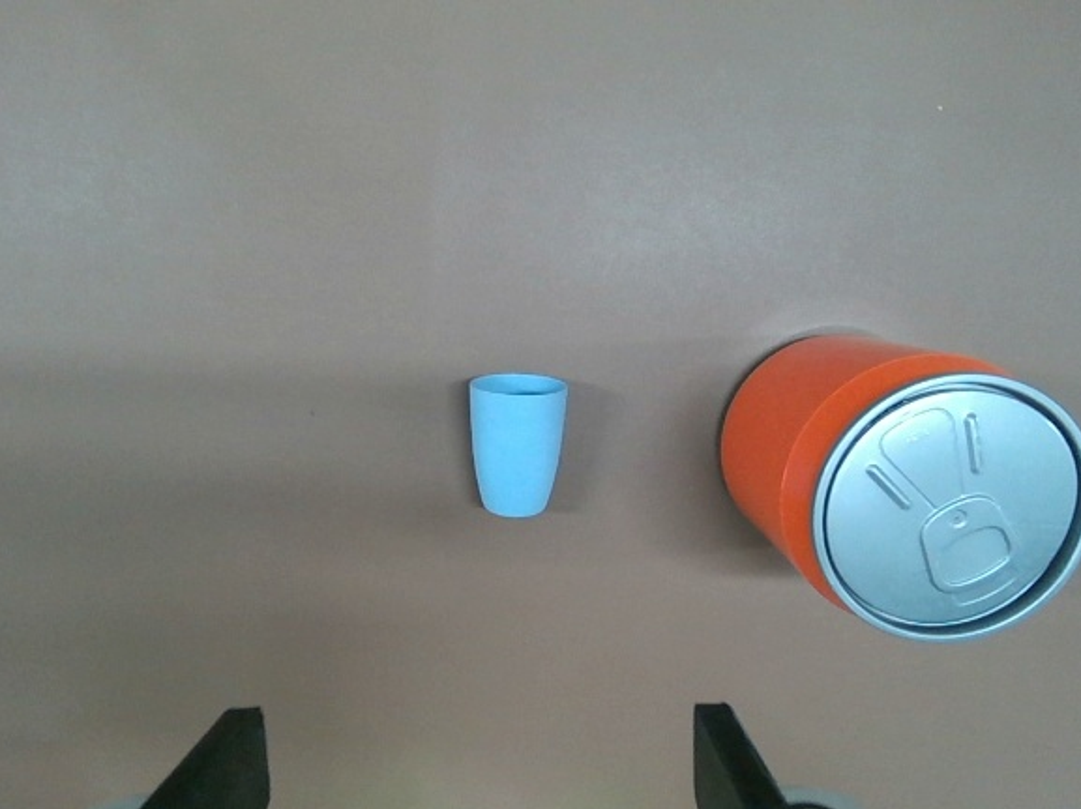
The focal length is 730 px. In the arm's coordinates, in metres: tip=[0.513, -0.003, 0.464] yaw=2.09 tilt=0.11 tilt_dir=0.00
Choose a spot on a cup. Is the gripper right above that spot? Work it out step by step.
Cup: at (519, 444)
Going straight down, the gripper lands at: (537, 420)
Offset right in the image ≈ -0.015 m
Offset up in the image ≈ -0.019 m
Image right, in the arm's axes = (cos(yaw), sin(yaw)) = (cos(2.09), sin(2.09)) = (-0.496, 0.868)
Image up, in the arm's axes = (-sin(yaw), cos(yaw)) = (-0.868, -0.496)
Move = offset right × image right + offset up × image up = -0.015 × (-0.496, 0.868) + (-0.019) × (-0.868, -0.496) = (0.024, -0.004) m
Target = tip + move = (0.513, -0.003) + (0.024, -0.004) = (0.537, -0.007) m
Length of the move = √(0.024² + (-0.004)²) = 0.024 m
Lined up (within 0.02 m)? 0.024 ≥ 0.02, so no
